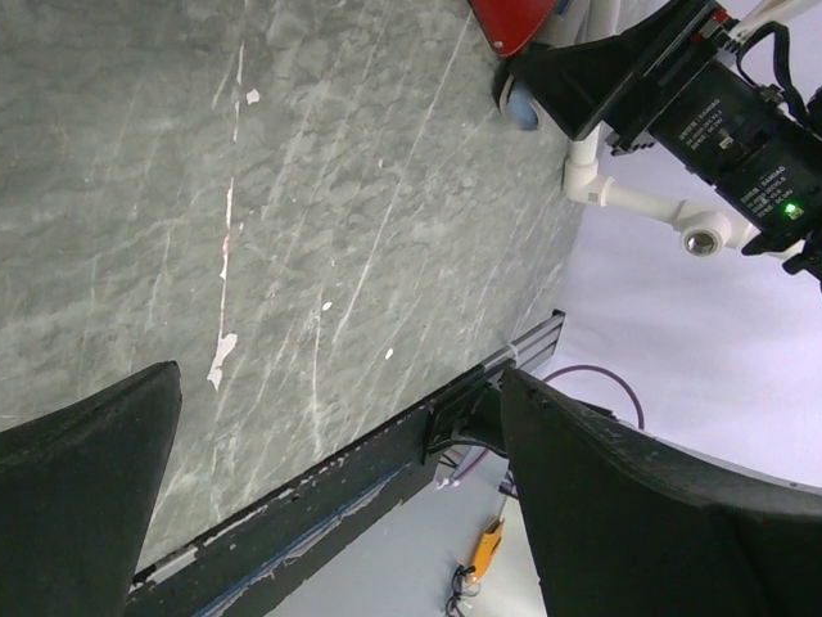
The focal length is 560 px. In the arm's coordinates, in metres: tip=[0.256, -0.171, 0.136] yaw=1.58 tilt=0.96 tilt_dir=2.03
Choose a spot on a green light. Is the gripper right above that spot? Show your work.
Green light: pixel (790, 208)
Going straight down, the gripper lands at: (90, 254)
Offset right in the image ≈ 0.289 m
Offset up in the image ≈ -0.013 m (measured in the arm's xy plane; from this camera angle, the point appears above the landing spot)
Image right, in the arm's axes = (cos(yaw), sin(yaw)) = (cos(1.58), sin(1.58)) = (-0.009, 1.000)
Image up, in the arm's axes = (-sin(yaw), cos(yaw)) = (-1.000, -0.009)
Move = offset right × image right + offset up × image up = 0.289 × (-0.009, 1.000) + (-0.013) × (-1.000, -0.009) = (0.010, 0.289) m
Goal = tip + move = (0.256, -0.171) + (0.010, 0.289) = (0.266, 0.118) m
Distance to move = √(0.010² + 0.289²) = 0.289 m
Lined up (within 0.02 m)? 0.289 ≥ 0.02, so no
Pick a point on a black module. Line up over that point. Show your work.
Black module: pixel (734, 130)
Going straight down, the gripper lands at: (90, 254)
Offset right in the image ≈ 0.294 m
Offset up in the image ≈ 0.024 m
Image right, in the arm's axes = (cos(yaw), sin(yaw)) = (cos(1.58), sin(1.58)) = (-0.009, 1.000)
Image up, in the arm's axes = (-sin(yaw), cos(yaw)) = (-1.000, -0.009)
Move = offset right × image right + offset up × image up = 0.294 × (-0.009, 1.000) + 0.024 × (-1.000, -0.009) = (-0.027, 0.294) m
Goal = tip + move = (0.256, -0.171) + (-0.027, 0.294) = (0.229, 0.123) m
Distance to move = √((-0.027)² + 0.294²) = 0.295 m
Already lined up (within 0.02 m)? 0.295 ≥ 0.02, so no
